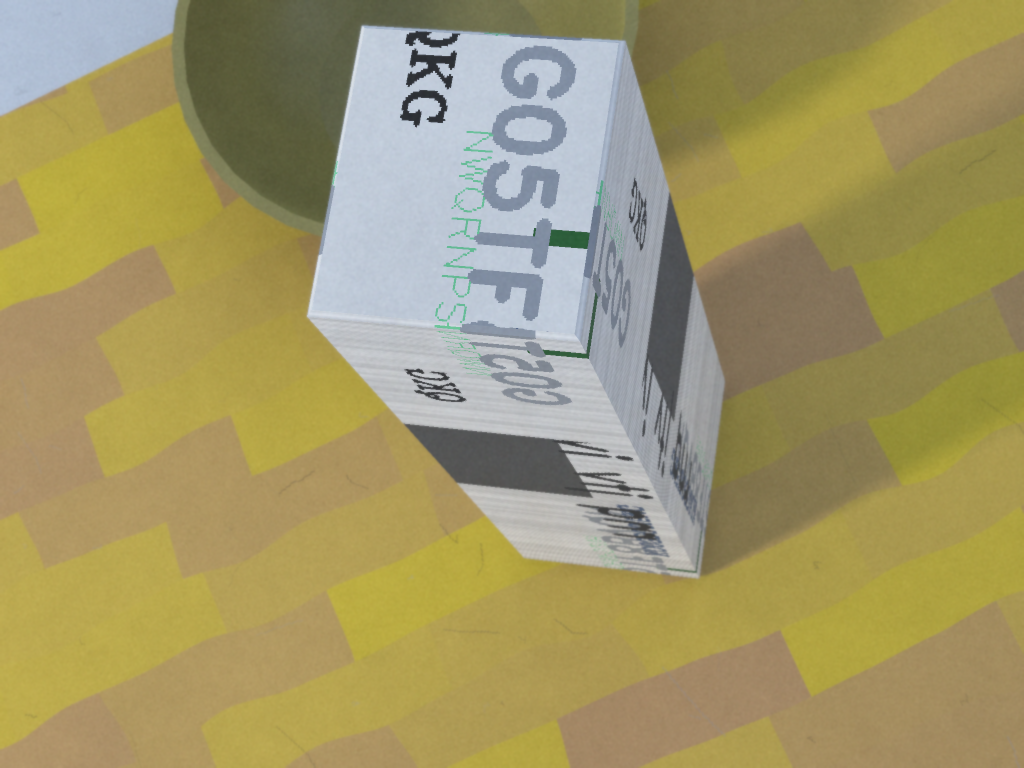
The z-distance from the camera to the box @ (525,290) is 27 centimetres.
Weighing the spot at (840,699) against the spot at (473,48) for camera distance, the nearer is the spot at (473,48).
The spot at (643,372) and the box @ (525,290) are 6 centimetres apart.
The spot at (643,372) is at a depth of 33 centimetres.
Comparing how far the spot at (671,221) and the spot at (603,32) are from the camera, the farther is the spot at (603,32).
